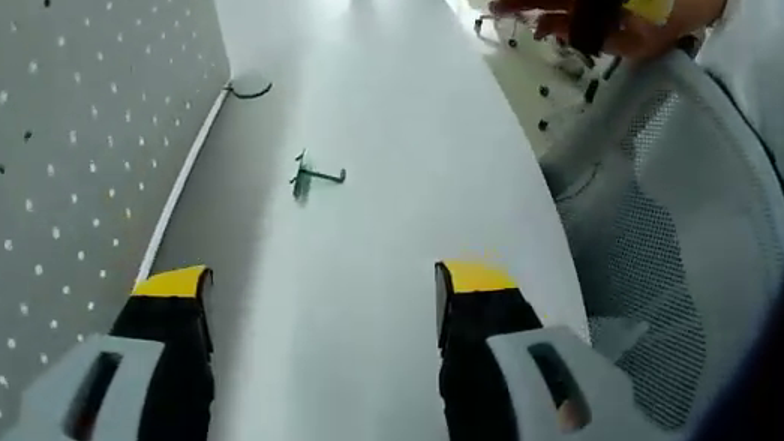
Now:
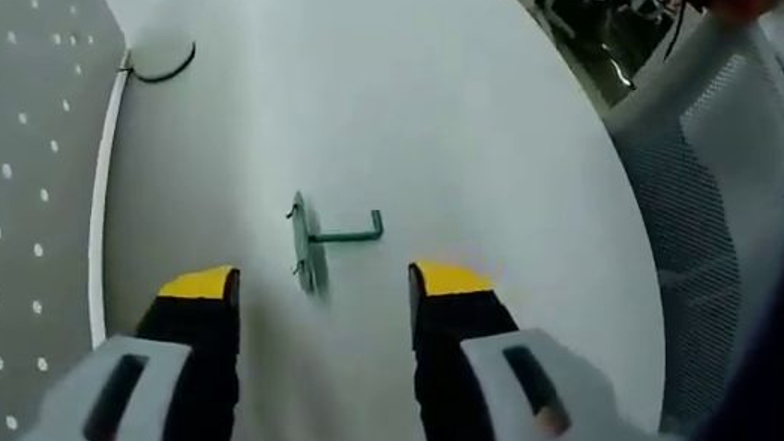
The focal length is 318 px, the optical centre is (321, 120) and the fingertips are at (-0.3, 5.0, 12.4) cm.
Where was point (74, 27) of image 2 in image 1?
[193, 48]
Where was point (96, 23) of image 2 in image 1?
[211, 49]
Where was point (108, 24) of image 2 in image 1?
[220, 52]
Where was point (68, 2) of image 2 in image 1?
[191, 28]
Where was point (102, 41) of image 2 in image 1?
[218, 65]
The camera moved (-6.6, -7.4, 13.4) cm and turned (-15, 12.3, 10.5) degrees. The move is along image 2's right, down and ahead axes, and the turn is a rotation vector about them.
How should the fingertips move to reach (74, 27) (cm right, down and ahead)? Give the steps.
Same point in image 1: (193, 48)
Lens distortion: too large to triangulate
Depth ≈ 13.8 cm
Right of the camera ≈ -14.4 cm
Down from the camera ≈ -5.4 cm
Offset = (right, down, depth) − fingertips = (-14.4, -5.4, 13.8) − (-0.3, 5.0, 12.4) = (-14.1, -10.4, 1.4) cm
Between the fingers? no
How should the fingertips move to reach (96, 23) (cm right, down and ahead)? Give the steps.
Same point in image 1: (211, 49)
Lens distortion: too large to triangulate
Depth ≈ 16.5 cm
Right of the camera ≈ -14.9 cm
Down from the camera ≈ -6.5 cm
Offset = (right, down, depth) − fingertips = (-14.9, -6.5, 16.5) − (-0.3, 5.0, 12.4) = (-14.6, -11.5, 4.1) cm
Between the fingers? no
